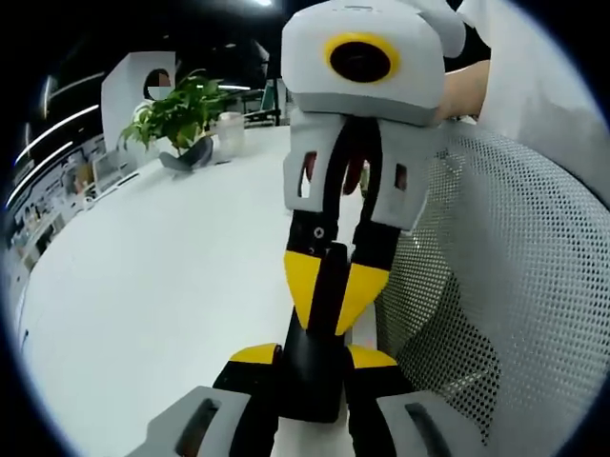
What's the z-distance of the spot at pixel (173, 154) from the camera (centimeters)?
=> Its depth is about 49.1 centimeters.
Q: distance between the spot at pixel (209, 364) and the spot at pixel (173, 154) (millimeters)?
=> Looks like 669 millimeters.
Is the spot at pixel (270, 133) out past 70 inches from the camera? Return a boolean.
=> False
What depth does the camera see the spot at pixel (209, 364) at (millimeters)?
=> About 112 millimeters.
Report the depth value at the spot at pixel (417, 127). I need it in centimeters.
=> Its depth is about 7.9 centimeters.
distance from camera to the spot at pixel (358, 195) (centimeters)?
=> It's 31.6 centimeters away.
